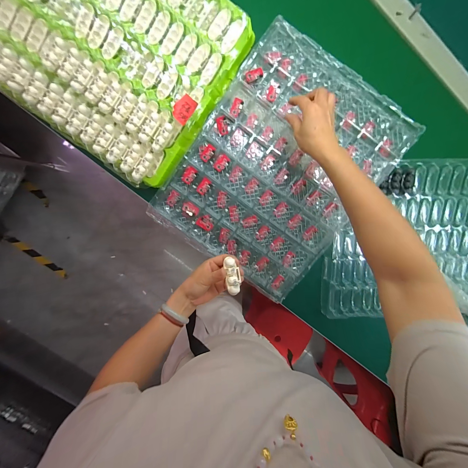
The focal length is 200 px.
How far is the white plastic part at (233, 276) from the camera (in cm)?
35.4
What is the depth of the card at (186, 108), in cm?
39.7
